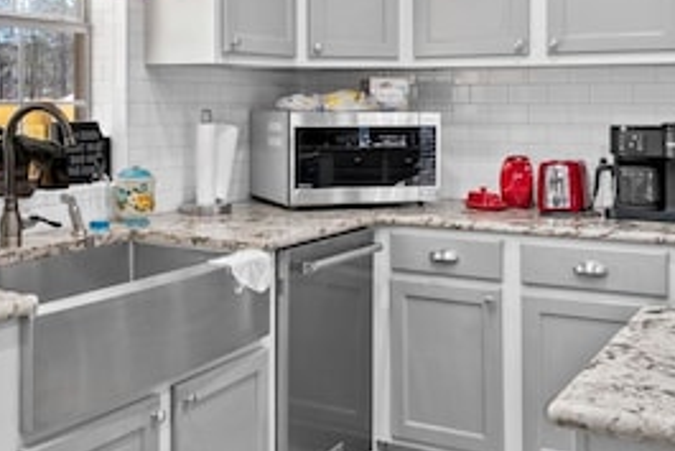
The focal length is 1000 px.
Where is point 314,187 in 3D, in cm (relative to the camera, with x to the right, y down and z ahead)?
(-9, -14, 373)

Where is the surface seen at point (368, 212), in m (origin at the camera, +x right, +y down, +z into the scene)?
(0.11, -0.05, 3.75)

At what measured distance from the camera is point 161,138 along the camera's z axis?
3.63 m

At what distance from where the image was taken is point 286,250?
3087 millimetres

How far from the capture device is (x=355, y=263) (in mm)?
3470

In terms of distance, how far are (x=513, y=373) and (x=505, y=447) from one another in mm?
264

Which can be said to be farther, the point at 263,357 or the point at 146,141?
the point at 146,141

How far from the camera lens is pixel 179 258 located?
9.93 feet

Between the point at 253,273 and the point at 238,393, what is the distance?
35 cm

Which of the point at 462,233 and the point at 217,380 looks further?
the point at 462,233

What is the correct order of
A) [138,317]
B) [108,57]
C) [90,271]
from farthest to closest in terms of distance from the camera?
[108,57] > [90,271] > [138,317]

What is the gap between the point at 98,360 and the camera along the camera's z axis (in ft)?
7.28

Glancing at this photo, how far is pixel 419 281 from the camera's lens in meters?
3.62

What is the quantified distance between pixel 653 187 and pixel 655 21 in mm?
571

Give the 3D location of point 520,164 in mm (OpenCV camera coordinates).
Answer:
(703, -234, 3959)

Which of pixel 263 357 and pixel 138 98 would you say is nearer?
pixel 263 357

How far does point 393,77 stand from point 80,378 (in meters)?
2.43

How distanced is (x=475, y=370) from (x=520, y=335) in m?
0.21

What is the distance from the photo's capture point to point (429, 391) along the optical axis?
3.64 metres

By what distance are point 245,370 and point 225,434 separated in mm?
202

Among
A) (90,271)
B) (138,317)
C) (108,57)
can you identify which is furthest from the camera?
(108,57)

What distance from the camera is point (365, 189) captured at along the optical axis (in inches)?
150

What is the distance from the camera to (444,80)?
14.1 ft
